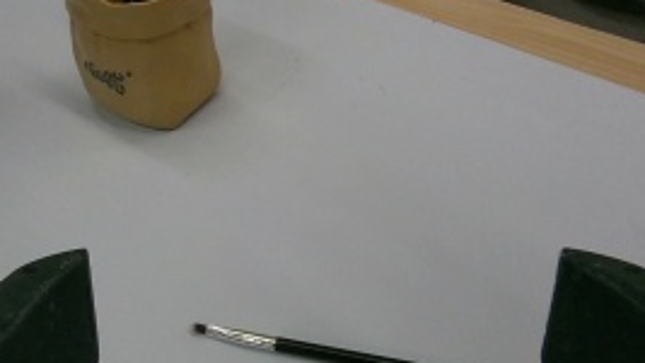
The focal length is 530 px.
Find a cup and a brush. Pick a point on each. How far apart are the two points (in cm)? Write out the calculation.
Cup: pixel (141, 42), depth ≈ 26.3 cm
Brush: pixel (378, 359), depth ≈ 20.8 cm
Gap across the image ≈ 18.1 cm
Depth gap = 26.3 - 20.8 = 5.5 cm
Straight-line distance = sqrt(gap across the image^2 + depth gap^2) = sqrt(18.1^2 + 5.5^2) = 18.9 cm
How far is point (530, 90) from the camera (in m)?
0.318
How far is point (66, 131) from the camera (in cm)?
30.9
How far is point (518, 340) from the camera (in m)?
0.214
